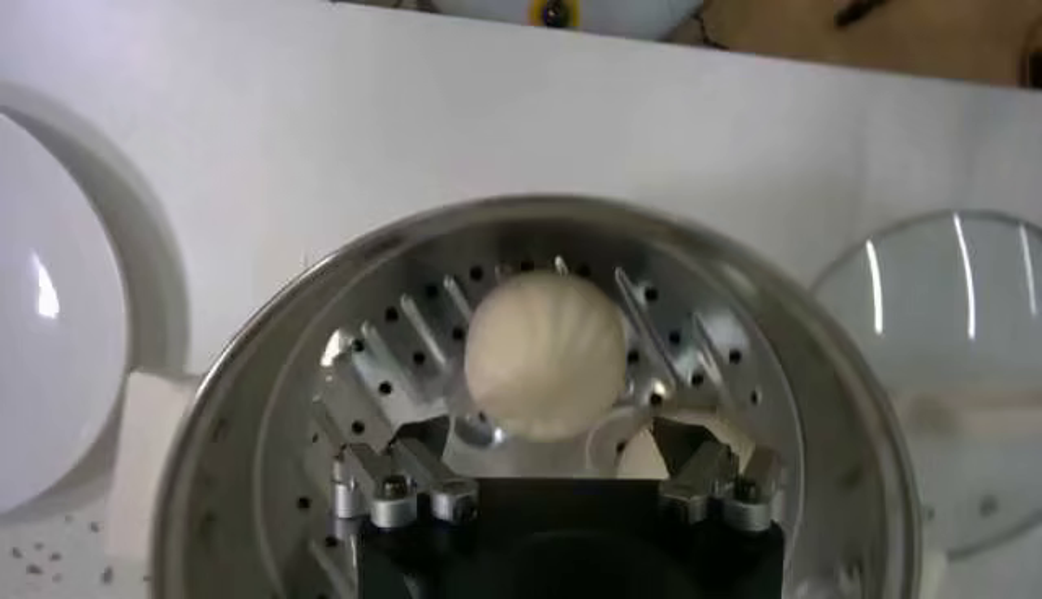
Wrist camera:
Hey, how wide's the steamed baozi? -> ~7.2 centimeters.
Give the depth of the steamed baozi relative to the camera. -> ~22.0 centimeters.
